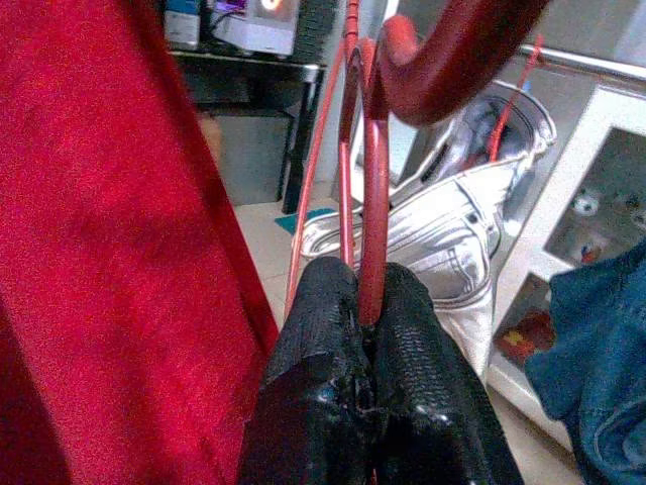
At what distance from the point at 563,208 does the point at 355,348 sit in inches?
39.32

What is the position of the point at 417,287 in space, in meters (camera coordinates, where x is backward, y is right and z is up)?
(-0.080, 0.018, -0.010)

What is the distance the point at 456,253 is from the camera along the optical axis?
345 millimetres

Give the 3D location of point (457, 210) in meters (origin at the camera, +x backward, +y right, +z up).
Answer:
(-0.349, 0.113, 0.023)

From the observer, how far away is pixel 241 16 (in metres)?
1.246

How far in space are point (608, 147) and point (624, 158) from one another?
0.121 ft

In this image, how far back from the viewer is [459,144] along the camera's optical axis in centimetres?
47.0

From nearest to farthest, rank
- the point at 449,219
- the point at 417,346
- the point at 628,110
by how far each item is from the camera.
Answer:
the point at 417,346, the point at 449,219, the point at 628,110

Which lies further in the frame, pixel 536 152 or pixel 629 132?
pixel 629 132

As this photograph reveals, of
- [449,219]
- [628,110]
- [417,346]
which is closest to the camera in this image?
[417,346]

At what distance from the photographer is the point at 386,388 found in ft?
0.200

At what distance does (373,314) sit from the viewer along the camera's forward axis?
0.072 m

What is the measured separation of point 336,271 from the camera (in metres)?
0.082

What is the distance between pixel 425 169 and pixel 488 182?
12.2 cm

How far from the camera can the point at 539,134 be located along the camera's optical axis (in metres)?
0.418

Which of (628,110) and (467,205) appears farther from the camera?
(628,110)

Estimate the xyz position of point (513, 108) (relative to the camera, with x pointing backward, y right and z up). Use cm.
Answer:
(-43.2, 19.9, 13.7)

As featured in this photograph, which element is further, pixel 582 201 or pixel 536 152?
pixel 582 201

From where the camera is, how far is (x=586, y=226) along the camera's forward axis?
2.991 feet

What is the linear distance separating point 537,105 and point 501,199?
0.402ft

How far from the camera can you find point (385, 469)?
58 mm

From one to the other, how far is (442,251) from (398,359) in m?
0.300

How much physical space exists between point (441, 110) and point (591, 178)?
1002mm
